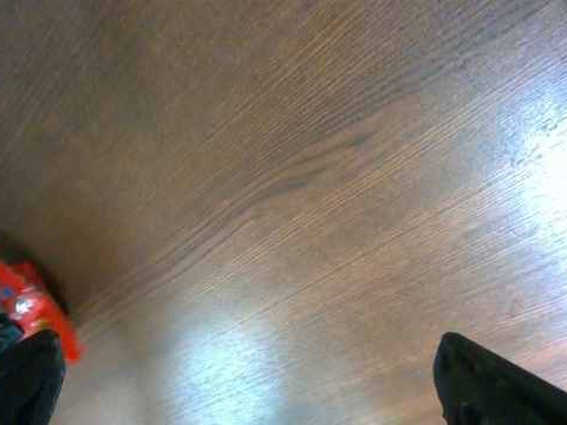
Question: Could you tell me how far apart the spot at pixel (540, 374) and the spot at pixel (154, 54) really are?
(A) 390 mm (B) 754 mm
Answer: A

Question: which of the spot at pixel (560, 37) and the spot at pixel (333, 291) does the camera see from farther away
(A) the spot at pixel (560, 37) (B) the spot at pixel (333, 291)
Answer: B

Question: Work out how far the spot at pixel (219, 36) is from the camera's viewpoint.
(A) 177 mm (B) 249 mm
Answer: B

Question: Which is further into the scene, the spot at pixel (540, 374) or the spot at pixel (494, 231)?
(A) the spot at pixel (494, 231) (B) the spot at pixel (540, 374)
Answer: B

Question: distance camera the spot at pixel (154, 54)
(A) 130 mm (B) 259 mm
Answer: B

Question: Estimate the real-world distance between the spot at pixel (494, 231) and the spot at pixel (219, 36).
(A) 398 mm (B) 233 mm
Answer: B

